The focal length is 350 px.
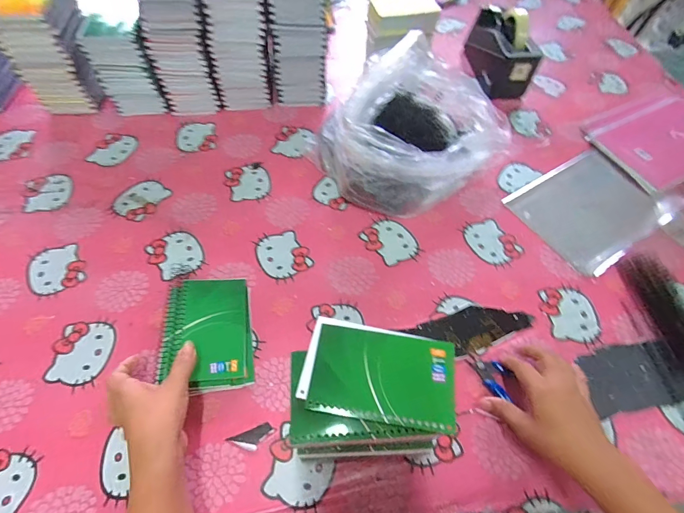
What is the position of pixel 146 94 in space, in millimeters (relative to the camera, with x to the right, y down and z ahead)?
(-358, -296, 647)

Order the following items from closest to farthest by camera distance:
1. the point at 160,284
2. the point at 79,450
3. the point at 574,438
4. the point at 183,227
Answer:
the point at 574,438
the point at 79,450
the point at 160,284
the point at 183,227

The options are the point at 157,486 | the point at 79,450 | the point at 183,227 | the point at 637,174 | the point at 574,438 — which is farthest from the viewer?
the point at 637,174

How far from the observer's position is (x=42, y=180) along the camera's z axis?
0.589 metres

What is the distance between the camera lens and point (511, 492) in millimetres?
376

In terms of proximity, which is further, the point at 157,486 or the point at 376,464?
the point at 376,464

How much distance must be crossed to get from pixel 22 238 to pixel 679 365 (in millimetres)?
925

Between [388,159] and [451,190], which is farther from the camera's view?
[451,190]

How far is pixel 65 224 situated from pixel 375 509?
58.4 centimetres

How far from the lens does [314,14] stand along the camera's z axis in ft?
1.919

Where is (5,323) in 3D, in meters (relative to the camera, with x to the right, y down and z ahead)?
(-0.438, 0.087, 0.460)

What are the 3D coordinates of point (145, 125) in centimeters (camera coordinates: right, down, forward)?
(-37.1, -24.8, 66.8)

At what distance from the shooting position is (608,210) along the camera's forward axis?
57.1 centimetres

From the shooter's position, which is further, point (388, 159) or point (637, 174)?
point (637, 174)

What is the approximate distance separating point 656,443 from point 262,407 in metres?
0.448

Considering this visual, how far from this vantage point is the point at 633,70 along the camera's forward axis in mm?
793

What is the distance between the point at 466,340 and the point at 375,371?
190mm

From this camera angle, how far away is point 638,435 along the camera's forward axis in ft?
1.318

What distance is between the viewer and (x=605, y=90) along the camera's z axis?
77.8 centimetres

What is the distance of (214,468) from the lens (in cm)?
38.2

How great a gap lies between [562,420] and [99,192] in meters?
0.708

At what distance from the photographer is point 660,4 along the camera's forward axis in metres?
1.154

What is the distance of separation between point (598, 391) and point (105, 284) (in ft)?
2.152
